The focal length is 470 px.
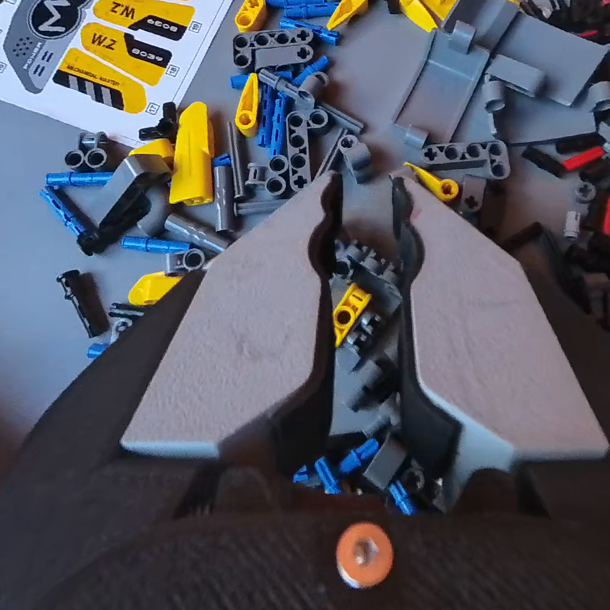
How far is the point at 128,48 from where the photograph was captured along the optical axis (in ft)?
0.61

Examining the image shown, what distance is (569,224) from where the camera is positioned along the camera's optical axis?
156 mm

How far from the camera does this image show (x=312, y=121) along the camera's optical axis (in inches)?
6.67

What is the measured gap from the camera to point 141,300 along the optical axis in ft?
0.57

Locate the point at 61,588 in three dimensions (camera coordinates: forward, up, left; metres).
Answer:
(0.057, -0.027, 0.024)

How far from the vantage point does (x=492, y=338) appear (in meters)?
0.08

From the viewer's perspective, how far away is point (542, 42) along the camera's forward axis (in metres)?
0.15

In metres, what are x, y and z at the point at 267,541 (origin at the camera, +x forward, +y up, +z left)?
(0.057, -0.024, 0.003)

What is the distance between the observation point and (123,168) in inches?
6.45

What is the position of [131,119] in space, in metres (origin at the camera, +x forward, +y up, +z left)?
(0.184, 0.073, 0.066)

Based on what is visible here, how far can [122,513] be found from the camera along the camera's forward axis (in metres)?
0.07

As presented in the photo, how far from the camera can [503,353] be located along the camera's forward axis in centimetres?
7.6
